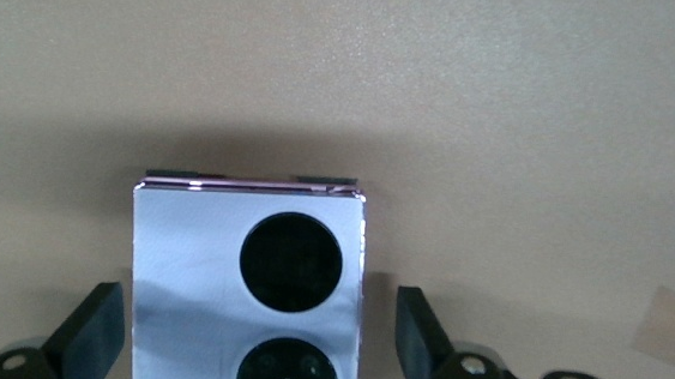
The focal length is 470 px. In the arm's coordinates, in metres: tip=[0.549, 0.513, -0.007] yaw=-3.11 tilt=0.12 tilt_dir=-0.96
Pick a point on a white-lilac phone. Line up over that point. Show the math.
White-lilac phone: pixel (248, 299)
Spot straight below the gripper: (263, 295)
Offset right in the image: about -0.002 m
Offset up in the image: about 0.008 m
Image right, in the arm's axes = (cos(yaw), sin(yaw)) = (cos(-3.11), sin(-3.11)) = (-1.000, -0.032)
Image up, in the arm's axes = (-sin(yaw), cos(yaw)) = (0.032, -1.000)
Move = offset right * image right + offset up * image up = -0.002 * (-1.000, -0.032) + 0.008 * (0.032, -1.000) = (0.002, -0.008) m
Target = tip + move = (0.549, 0.513) + (0.002, -0.008) = (0.551, 0.505) m
Distance to move = sqrt(0.002^2 + (-0.008)^2) = 0.008 m
Lined up to begin with (within 0.02 m)? 0.008 < 0.02, so yes
